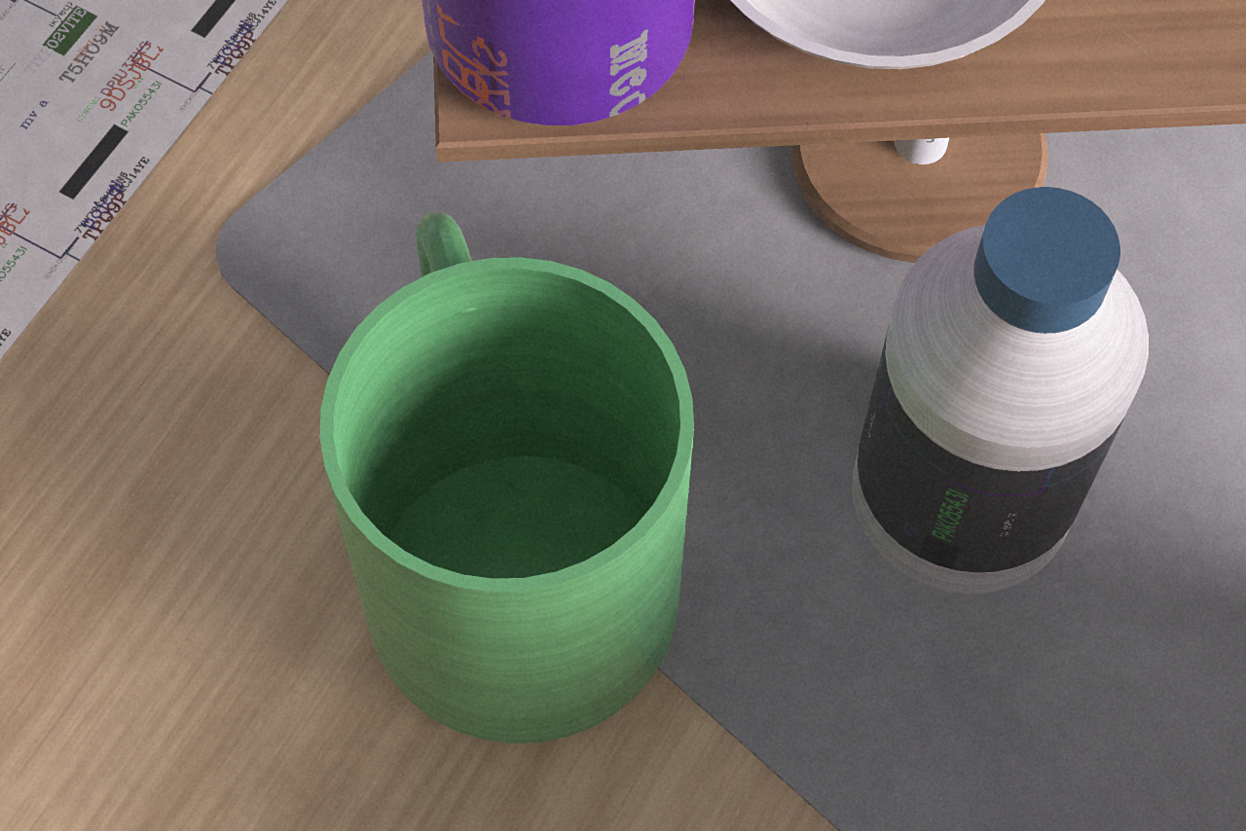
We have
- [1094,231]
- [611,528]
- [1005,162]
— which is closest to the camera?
[1094,231]

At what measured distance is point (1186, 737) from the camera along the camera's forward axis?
551 millimetres

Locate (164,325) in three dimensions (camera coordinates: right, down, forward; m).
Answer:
(-0.130, -0.025, 0.605)

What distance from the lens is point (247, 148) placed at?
2.073 feet

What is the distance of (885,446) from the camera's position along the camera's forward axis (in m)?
0.53

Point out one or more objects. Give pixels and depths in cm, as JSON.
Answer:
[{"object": "mug", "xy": [511, 481], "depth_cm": 57.7}]

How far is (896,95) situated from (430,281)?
0.410 feet

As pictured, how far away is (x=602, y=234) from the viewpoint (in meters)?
0.62

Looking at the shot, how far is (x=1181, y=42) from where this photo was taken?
1.741 feet

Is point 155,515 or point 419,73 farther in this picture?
point 419,73

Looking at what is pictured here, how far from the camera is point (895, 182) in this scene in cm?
61.7

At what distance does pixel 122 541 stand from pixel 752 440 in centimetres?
17.3

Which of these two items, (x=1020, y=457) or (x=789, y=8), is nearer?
(x=1020, y=457)

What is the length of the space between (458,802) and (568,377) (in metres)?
0.11

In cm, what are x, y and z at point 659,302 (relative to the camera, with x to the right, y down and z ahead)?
(1.0, -3.2, 60.8)

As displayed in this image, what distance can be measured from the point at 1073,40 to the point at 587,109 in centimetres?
12.4

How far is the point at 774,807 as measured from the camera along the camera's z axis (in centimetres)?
54.4

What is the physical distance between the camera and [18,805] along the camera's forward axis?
0.54 metres
